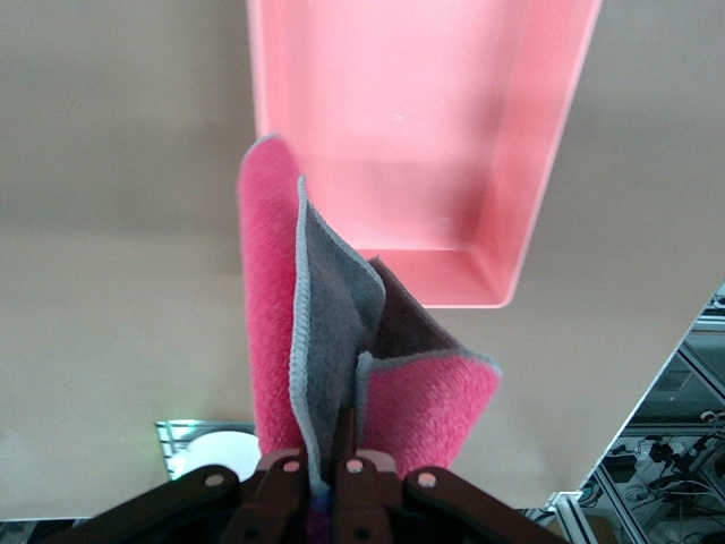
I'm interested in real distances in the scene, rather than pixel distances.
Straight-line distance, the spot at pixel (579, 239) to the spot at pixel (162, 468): 0.724 metres.
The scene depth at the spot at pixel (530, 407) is 0.704 metres.
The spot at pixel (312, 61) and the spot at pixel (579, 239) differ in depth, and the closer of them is the spot at pixel (312, 61).
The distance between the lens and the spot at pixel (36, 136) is 0.419 metres.
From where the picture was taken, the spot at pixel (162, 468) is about 0.720 metres away.
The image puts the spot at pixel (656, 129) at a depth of 0.463 metres.
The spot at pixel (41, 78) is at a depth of 0.392 metres.
